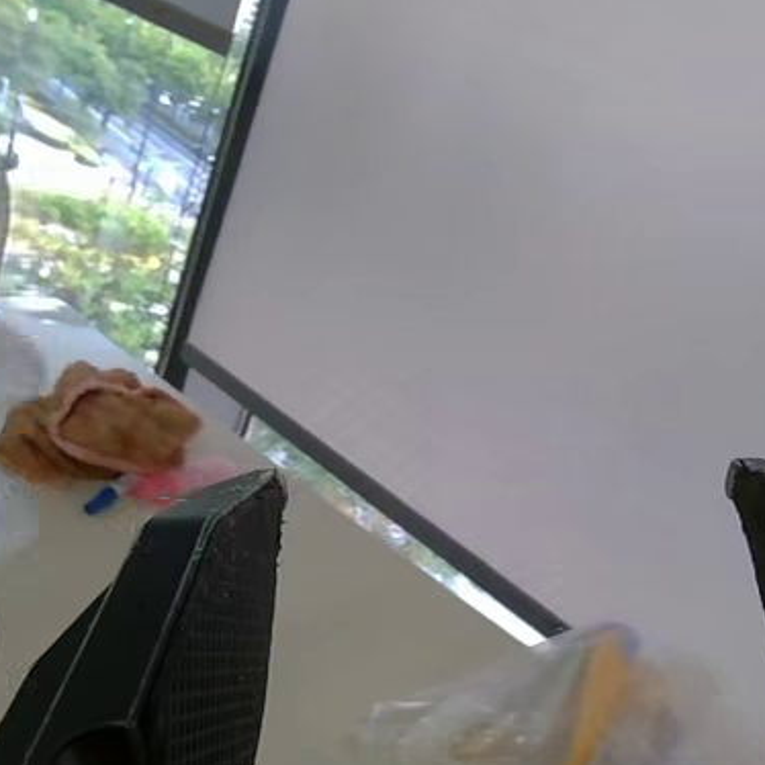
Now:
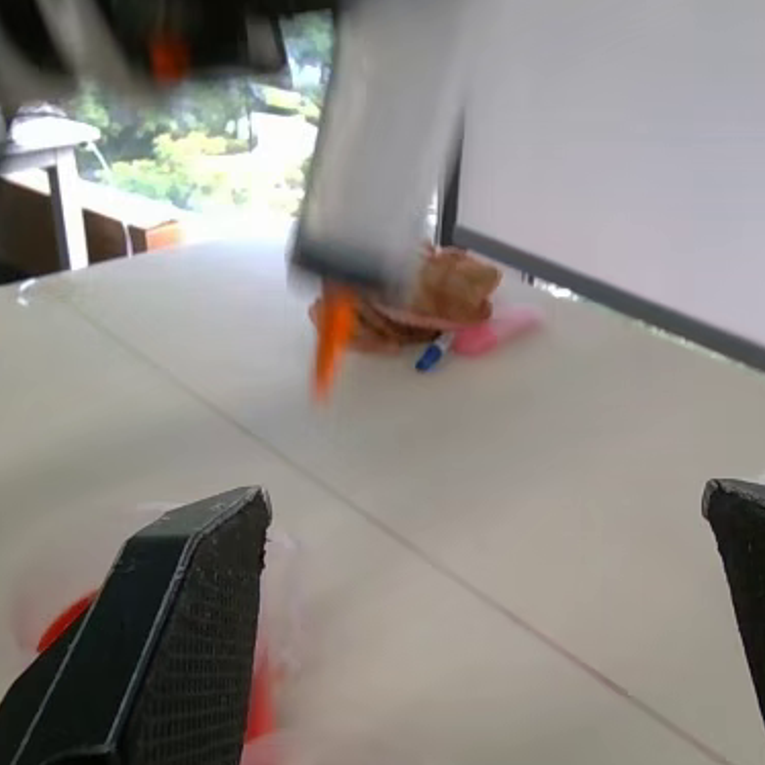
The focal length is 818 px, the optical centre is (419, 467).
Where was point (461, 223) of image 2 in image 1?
[191, 342]
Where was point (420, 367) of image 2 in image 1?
[89, 508]
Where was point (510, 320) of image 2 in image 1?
[203, 472]
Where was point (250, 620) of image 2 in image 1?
on the gripper
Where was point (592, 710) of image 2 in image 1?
out of view
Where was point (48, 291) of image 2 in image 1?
out of view
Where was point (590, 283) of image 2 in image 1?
[297, 436]
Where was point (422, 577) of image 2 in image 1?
out of view
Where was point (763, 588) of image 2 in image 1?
on the gripper
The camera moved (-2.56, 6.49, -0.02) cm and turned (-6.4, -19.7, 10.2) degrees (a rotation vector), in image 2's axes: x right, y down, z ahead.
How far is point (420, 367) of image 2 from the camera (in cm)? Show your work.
In image 1: (89, 508)
Lens distortion: small
With the camera's turn undone = (89, 508) rotated by (6.4, 19.7, -10.2) degrees = (389, 446)
Parallax in y = 446 - 367 = 79 px
Pixels from centre = 446 - 467 = -21 px
Depth = (focal length · move down - pixels from centre · move ahead) / parallax = (818 · 6.49 - (-21) · (-0.02)) / 79 = (5308.82 - 0.42) / 79 = 5308.4 / 79 = 67.2 cm
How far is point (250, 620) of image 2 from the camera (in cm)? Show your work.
In image 1: it moves with the camera, so can't triangulate
Estimated depth ≈ 9.4 cm
